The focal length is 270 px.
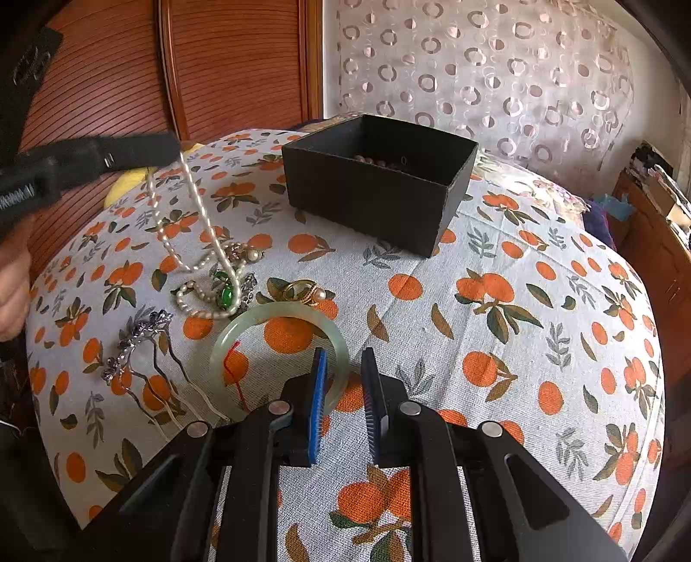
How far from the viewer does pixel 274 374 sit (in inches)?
4.94

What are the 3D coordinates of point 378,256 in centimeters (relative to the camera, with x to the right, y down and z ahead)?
(2.3, -2.4, 17.8)

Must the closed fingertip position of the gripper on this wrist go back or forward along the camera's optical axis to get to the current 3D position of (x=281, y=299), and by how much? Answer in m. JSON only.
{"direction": "forward", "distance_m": 0.026}

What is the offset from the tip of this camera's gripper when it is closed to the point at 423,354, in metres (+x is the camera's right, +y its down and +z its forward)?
(0.040, -0.004, 0.003)

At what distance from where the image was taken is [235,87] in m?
0.74

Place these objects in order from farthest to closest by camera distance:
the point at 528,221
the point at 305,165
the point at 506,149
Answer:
the point at 506,149 > the point at 528,221 > the point at 305,165

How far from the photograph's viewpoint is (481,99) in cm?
131.2

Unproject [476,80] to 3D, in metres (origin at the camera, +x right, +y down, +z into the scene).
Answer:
(0.911, -1.453, 1.226)

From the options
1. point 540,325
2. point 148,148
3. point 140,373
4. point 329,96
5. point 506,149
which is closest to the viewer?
point 148,148

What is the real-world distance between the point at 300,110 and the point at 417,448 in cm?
143.8

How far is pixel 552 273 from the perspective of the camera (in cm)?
17.1

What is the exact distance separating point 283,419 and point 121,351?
139 mm

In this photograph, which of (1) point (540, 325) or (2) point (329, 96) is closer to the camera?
(1) point (540, 325)

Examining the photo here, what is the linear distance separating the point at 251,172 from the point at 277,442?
0.29 meters

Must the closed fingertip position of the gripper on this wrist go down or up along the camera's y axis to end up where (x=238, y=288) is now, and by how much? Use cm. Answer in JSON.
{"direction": "up", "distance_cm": 3.8}

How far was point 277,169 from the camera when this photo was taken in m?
0.27

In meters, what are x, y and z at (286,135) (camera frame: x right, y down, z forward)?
(-0.089, -0.241, 0.354)

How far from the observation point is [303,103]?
1.09 m

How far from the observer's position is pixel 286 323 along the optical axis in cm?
14.5

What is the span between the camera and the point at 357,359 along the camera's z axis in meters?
0.13

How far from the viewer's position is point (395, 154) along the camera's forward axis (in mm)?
246

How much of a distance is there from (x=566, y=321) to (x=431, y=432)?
15.7 centimetres

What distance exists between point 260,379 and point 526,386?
0.14 meters

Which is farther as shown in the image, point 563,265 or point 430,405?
point 563,265

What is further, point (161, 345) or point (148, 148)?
point (161, 345)

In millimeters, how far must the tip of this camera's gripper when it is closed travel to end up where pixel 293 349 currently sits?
29
